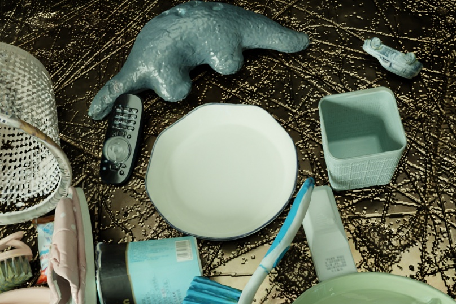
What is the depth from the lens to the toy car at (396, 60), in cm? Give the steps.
Opposite edges: (362, 46), (420, 70)
Physical span across the view ≈ 9.1 cm
Apparent span = √((420 - 362)² + (70 - 46)²) = 63 px
Focal length ≈ 520 px
Distance from the camera = focal length · physical span / apparent span = 520 · 9.1 / 63 = 75.1 cm
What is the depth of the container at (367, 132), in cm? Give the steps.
Opposite edges: (356, 90), (371, 186)
Physical span across the view ≈ 12.2 cm
Apparent span = √((371 - 356)² + (186 - 90)²) = 97 px
Distance from the camera = focal length · physical span / apparent span = 520 · 12.2 / 97 = 65.4 cm
